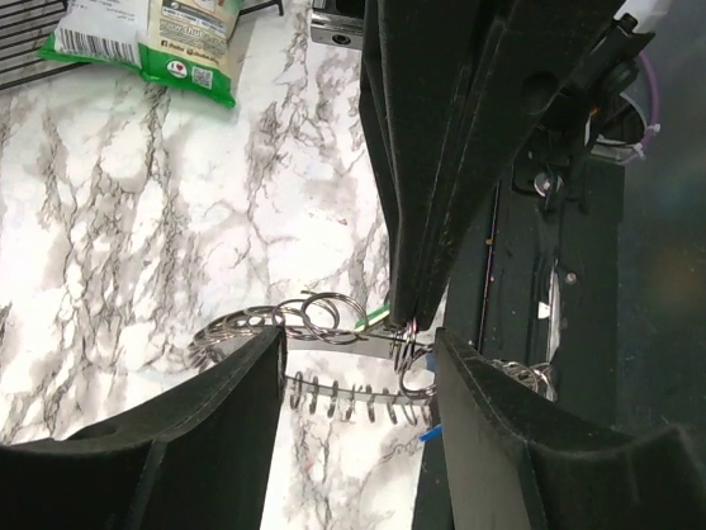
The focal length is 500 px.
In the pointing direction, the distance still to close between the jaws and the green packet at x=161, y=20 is 383 mm.
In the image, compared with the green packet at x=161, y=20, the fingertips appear lower.
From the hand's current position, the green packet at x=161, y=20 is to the left.
